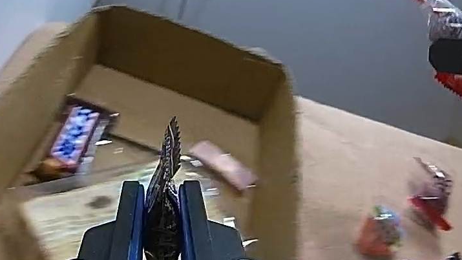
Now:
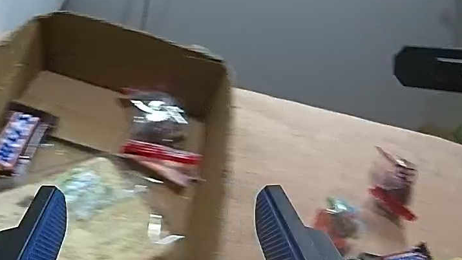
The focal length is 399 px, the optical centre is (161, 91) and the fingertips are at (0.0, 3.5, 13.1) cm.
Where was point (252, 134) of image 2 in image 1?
[305, 139]
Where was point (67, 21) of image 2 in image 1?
[125, 16]
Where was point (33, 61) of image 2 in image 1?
[89, 55]
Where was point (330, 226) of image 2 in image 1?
[377, 233]
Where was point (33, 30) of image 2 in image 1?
[92, 23]
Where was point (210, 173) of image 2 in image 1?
[274, 177]
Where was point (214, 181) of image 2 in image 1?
[282, 186]
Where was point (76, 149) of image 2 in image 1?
[136, 148]
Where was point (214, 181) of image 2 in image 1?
[281, 185]
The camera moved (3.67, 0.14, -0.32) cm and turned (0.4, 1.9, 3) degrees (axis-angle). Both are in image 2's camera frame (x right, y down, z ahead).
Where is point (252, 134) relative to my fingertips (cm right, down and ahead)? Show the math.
Match in image 1: (305, 139)
Lens distortion: too large to triangulate
Depth by eye ≈ 35.5 cm
Right of the camera ≈ 8.3 cm
Down from the camera ≈ 3.9 cm
From the fingertips = (right, down, depth) - fingertips = (8.3, 3.9, 35.5) - (0.0, 3.5, 13.1) = (8.3, 0.4, 22.4) cm
If I closed now, would that point be between the fingertips? no
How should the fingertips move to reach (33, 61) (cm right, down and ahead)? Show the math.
Match in image 1: (89, 55)
Lens distortion: too large to triangulate
Depth by eye ≈ 32.7 cm
Right of the camera ≈ -10.9 cm
Down from the camera ≈ -2.5 cm
From the fingertips = (right, down, depth) - fingertips = (-10.9, -2.5, 32.7) - (0.0, 3.5, 13.1) = (-10.9, -6.0, 19.6) cm
If I closed now, would that point be between the fingertips? no
